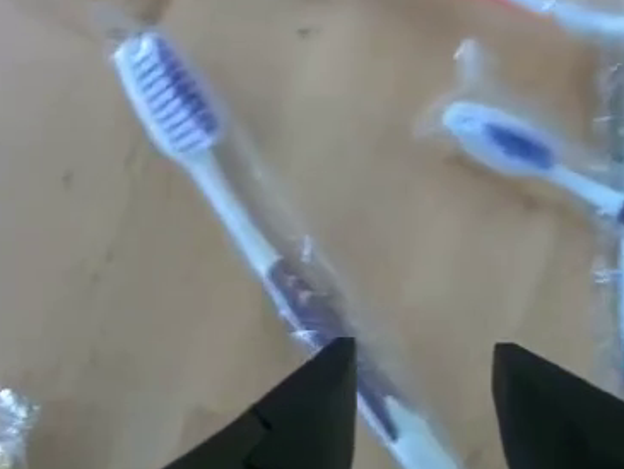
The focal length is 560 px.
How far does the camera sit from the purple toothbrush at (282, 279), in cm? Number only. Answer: 15.4
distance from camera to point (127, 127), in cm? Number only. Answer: 15.0
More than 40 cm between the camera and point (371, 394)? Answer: No
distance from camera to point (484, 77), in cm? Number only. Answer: 16.5
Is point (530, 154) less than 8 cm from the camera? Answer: No
